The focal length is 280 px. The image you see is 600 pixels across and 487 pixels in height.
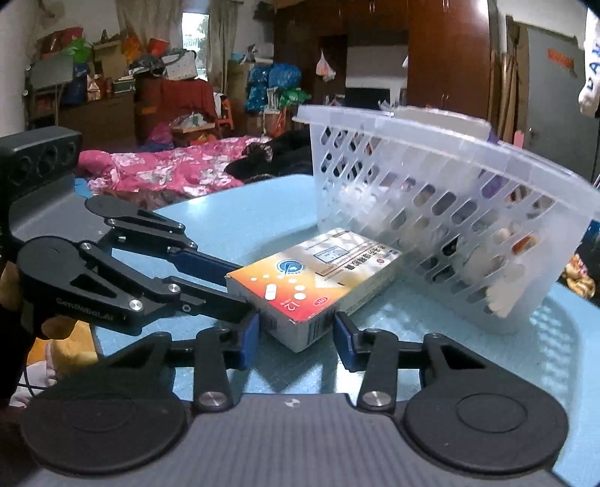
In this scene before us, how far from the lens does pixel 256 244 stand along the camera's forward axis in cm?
27.5

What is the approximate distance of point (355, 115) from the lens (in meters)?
0.205

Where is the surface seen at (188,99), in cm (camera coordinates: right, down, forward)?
(-117.0, -162.0, 248.5)

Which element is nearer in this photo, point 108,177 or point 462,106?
point 108,177

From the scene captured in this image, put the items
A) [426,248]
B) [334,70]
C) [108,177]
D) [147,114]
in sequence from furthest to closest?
[334,70] > [147,114] > [108,177] > [426,248]

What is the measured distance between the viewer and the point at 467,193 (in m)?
0.169

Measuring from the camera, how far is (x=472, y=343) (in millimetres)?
167

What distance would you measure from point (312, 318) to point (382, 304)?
0.090m

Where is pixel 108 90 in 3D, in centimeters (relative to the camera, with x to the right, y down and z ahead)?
(-185.3, -157.2, 191.7)

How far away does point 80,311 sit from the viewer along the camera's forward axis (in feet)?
0.338

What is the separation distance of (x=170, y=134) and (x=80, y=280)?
113.07 inches

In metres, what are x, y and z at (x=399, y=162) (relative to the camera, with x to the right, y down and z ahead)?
(0.079, -0.070, 0.203)

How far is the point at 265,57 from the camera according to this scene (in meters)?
2.981

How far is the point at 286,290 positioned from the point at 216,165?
53.90 inches

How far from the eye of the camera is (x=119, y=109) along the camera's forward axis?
2.055 metres

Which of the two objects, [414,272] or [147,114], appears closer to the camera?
[414,272]

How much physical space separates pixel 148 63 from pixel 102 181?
2.036m

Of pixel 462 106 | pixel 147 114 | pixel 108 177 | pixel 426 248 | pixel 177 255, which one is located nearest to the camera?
pixel 177 255

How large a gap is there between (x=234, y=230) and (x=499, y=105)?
2598mm

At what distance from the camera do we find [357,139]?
22.4 centimetres

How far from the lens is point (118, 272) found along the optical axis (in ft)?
0.414

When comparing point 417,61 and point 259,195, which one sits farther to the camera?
point 417,61

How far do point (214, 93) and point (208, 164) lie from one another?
225.2 centimetres
